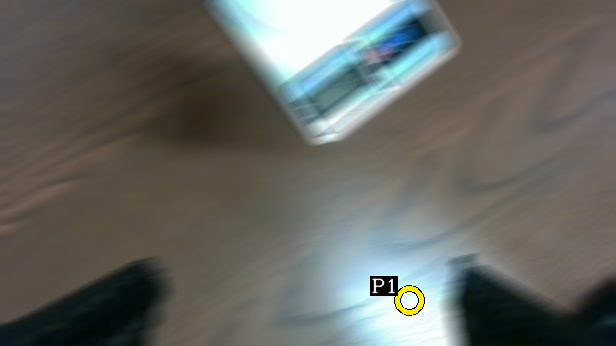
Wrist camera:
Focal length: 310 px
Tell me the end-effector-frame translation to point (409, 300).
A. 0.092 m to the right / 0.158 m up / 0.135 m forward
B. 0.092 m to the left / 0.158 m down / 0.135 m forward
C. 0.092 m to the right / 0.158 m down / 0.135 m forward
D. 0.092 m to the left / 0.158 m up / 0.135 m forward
C.

